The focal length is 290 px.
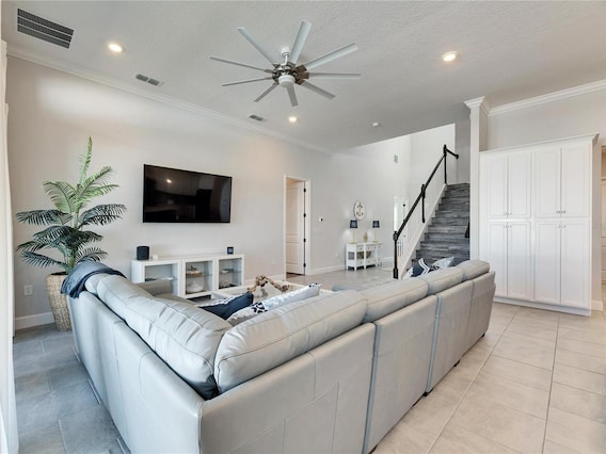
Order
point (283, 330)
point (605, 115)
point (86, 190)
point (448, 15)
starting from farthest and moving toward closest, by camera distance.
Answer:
point (605, 115)
point (86, 190)
point (448, 15)
point (283, 330)

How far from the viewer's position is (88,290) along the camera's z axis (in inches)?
77.9

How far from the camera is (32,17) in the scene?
2541 millimetres

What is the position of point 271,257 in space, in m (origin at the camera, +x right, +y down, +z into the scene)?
(-0.65, 0.61, 5.80)

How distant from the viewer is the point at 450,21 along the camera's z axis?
2.72 m

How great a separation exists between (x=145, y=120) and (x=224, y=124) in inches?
52.0

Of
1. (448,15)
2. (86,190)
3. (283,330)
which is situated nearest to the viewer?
(283,330)

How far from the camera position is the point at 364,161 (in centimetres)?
821

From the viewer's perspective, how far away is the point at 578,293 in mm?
3881

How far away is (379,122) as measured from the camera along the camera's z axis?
5249 mm

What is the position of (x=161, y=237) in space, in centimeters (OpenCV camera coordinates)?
(-212, 15, 423)

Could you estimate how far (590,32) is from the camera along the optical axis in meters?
2.94

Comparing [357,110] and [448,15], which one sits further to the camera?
[357,110]

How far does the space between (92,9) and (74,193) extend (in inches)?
70.6

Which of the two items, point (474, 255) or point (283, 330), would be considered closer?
point (283, 330)

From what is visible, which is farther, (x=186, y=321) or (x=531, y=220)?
(x=531, y=220)

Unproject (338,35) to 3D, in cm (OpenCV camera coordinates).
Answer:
(34, -189, 289)

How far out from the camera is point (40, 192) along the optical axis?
3171mm

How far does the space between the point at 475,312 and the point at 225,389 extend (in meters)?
2.53

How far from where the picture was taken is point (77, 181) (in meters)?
3.45

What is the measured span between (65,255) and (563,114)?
675 cm

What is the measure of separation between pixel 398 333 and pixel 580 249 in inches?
150

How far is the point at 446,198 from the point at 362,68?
15.7 feet
